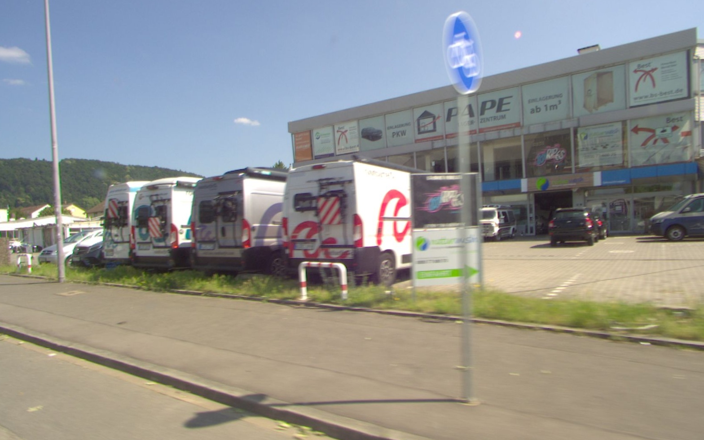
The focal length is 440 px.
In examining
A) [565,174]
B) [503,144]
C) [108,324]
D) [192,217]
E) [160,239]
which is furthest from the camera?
[503,144]

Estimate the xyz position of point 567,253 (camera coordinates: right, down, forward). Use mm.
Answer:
(7816, 1159, 15605)

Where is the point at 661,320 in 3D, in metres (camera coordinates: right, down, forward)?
(3.46, 1.08, 4.72)

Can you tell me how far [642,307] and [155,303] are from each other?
26.6 feet

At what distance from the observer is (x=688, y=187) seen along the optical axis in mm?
25428

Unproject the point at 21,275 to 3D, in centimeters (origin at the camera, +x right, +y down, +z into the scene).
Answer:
(-1084, 176, 1495)

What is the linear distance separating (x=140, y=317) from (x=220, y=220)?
3237mm

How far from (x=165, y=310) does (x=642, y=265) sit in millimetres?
11274

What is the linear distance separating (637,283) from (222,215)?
875 centimetres

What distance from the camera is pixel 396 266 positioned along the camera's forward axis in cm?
920

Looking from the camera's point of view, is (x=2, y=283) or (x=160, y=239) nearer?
(x=160, y=239)

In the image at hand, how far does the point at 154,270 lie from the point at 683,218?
2077 cm

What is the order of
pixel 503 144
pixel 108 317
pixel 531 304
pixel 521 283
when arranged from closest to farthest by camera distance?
pixel 531 304, pixel 108 317, pixel 521 283, pixel 503 144

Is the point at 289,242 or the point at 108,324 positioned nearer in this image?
the point at 108,324

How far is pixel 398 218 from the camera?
9.35m

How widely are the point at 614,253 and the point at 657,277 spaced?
608 centimetres

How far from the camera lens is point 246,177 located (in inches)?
391

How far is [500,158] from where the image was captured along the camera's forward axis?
3609 centimetres

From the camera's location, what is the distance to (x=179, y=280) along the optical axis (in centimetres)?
999

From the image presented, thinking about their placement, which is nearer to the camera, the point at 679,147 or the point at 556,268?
the point at 556,268

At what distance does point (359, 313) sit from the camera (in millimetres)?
6723

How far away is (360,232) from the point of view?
811cm

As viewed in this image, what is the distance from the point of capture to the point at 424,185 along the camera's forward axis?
6900mm
